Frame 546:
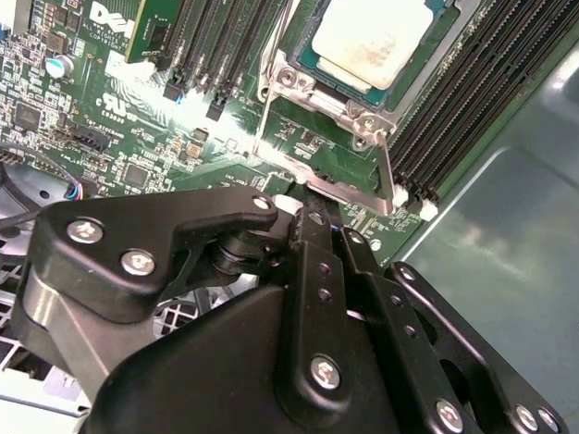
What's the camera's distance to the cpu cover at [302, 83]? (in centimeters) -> 17.3
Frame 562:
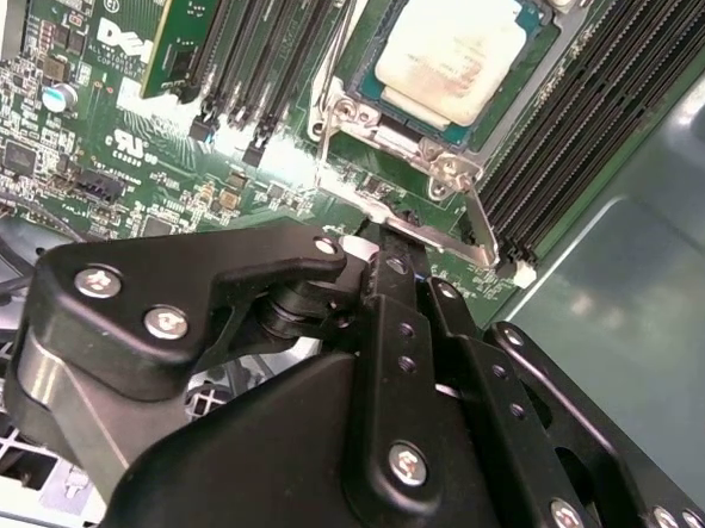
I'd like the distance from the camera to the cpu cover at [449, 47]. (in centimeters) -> 16.2
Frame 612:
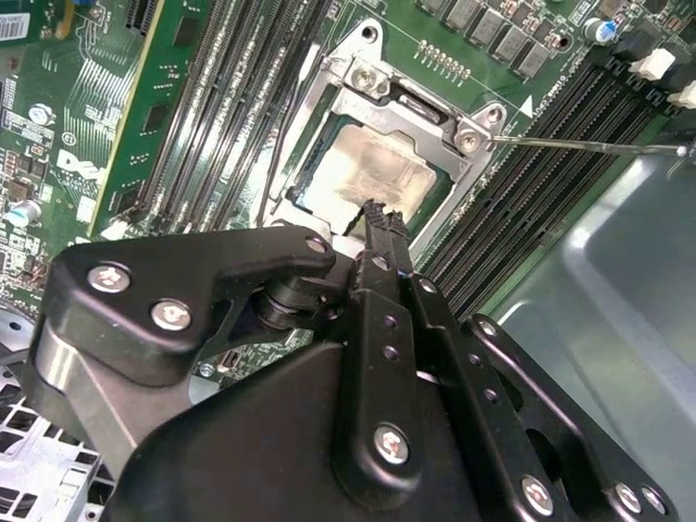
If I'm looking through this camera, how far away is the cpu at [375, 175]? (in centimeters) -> 16.8
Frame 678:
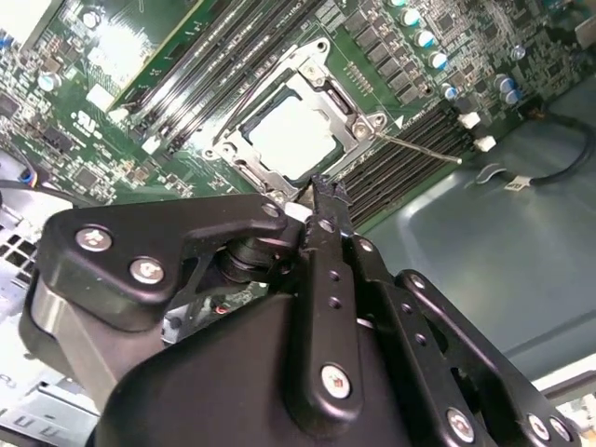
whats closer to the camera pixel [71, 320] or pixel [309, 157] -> pixel [71, 320]
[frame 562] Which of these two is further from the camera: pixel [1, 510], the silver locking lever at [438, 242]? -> pixel [1, 510]
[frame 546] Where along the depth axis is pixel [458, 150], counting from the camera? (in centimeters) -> 19.6
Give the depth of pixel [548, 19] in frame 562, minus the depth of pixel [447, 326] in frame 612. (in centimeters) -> 5.4
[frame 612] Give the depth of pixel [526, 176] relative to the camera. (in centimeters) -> 17.6
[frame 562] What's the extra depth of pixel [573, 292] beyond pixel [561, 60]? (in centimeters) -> 2.7
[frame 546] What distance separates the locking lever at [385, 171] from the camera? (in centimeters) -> 18.9
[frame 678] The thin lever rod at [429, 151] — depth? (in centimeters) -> 23.8
